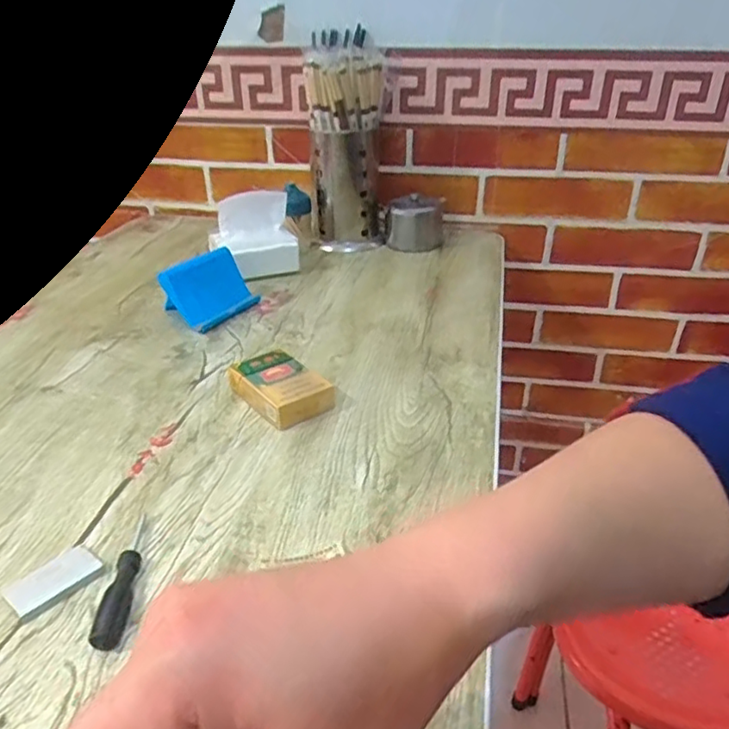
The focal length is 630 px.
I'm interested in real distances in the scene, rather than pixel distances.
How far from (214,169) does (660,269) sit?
27.93 inches

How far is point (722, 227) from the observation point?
36.42 inches

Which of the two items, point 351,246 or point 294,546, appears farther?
point 351,246

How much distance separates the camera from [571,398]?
1.130 m

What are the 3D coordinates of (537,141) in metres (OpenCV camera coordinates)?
(0.238, -0.307, 0.876)

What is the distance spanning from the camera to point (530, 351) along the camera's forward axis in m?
1.093

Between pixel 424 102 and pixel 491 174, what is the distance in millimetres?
138

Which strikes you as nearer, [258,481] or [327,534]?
[327,534]

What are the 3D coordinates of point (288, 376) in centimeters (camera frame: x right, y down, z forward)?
(-6.6, 1.1, 54.5)

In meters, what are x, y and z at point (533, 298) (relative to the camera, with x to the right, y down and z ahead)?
(0.276, -0.107, 1.034)

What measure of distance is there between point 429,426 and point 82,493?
265 mm

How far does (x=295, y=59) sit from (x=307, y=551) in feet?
2.332

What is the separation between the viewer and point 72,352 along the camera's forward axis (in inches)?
24.99

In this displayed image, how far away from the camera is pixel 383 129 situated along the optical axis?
3.011 feet

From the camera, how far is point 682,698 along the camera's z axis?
0.632 metres

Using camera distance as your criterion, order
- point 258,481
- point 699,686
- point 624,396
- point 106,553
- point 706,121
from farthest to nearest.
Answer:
1. point 624,396
2. point 706,121
3. point 699,686
4. point 258,481
5. point 106,553

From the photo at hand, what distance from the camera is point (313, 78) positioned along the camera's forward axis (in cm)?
80.1

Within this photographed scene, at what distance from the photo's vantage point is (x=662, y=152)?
858 mm

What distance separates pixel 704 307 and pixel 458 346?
1.914ft

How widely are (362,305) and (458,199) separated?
0.324 metres

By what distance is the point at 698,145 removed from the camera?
2.801 ft

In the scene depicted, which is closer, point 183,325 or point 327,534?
point 327,534

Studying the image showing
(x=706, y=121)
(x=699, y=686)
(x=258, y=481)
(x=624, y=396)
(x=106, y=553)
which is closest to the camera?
(x=106, y=553)
